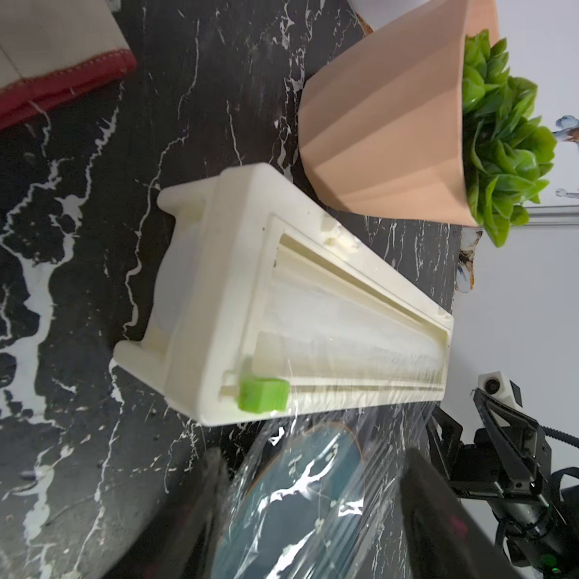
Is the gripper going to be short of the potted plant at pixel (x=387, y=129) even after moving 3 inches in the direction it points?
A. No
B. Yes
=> B.
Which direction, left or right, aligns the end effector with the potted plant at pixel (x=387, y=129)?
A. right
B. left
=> A.
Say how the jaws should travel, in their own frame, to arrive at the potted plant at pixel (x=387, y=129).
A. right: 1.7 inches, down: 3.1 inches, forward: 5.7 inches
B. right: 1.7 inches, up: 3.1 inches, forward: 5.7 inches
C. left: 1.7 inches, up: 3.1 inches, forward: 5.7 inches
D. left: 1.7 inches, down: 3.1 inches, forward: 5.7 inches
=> B.
